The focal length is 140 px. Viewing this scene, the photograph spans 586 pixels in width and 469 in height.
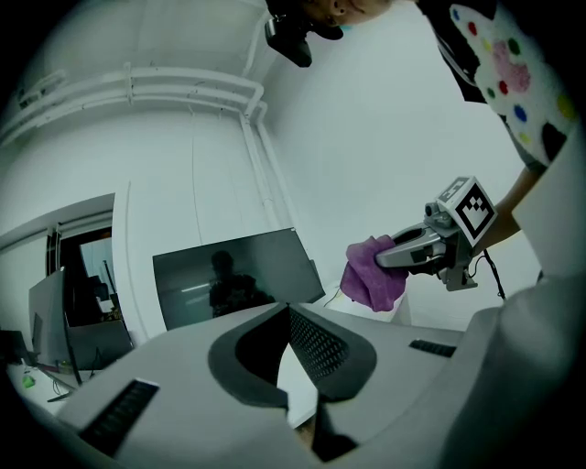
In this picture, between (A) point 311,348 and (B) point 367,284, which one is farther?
(B) point 367,284

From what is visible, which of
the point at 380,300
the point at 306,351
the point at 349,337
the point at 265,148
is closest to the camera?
the point at 349,337

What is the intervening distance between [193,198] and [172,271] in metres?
0.665

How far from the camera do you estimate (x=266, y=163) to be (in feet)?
4.322

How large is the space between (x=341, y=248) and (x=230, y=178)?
1.096 meters

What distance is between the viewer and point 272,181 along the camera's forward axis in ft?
4.169

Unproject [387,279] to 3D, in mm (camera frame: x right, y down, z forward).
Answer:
(167, 80, 203)

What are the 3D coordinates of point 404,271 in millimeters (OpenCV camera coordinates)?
(200, 67, 199)

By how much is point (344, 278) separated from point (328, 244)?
970 millimetres

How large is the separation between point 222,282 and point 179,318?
0.189 metres

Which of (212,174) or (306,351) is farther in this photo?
(212,174)

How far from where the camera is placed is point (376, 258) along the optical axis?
0.685ft

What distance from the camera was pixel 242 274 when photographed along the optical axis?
494 mm

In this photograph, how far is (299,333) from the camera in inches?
3.37

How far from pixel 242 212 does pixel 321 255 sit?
0.768 metres

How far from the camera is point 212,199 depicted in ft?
3.034

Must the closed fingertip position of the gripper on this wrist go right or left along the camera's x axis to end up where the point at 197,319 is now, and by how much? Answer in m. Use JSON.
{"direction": "left", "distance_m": 0.307}

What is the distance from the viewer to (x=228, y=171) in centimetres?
106.5

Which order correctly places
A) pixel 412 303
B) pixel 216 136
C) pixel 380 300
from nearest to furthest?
1. pixel 380 300
2. pixel 412 303
3. pixel 216 136

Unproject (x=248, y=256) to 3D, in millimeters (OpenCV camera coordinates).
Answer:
(-168, 93, 537)

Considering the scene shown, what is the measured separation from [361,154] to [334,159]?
0.223m

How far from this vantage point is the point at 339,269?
1137mm

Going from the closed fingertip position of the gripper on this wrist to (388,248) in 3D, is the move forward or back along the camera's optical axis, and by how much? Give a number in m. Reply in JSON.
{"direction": "forward", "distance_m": 0.094}

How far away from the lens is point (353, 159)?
93.5 cm

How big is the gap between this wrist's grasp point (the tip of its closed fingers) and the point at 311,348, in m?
0.042

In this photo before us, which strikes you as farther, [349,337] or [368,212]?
[368,212]

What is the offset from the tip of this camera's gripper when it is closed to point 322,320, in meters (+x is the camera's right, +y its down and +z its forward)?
(0.012, 0.000, -0.034)
